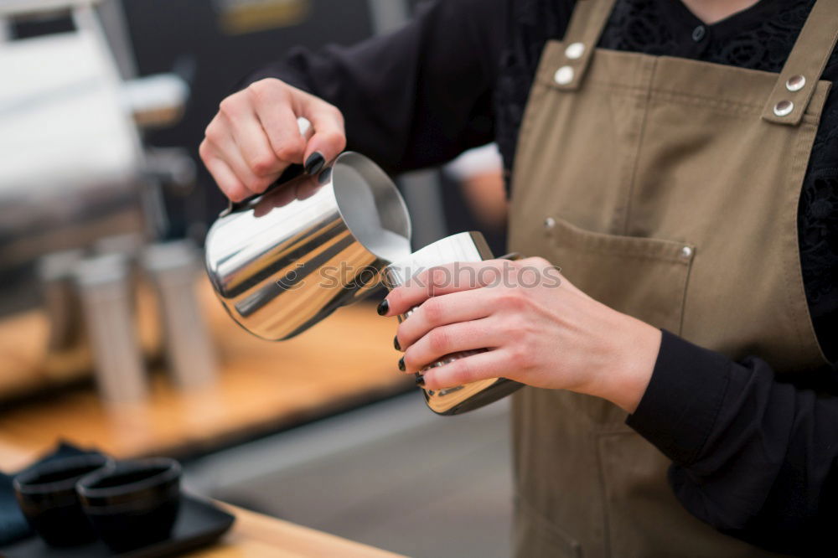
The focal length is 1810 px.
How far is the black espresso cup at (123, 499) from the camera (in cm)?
125.4
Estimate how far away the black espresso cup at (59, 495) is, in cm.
127.6
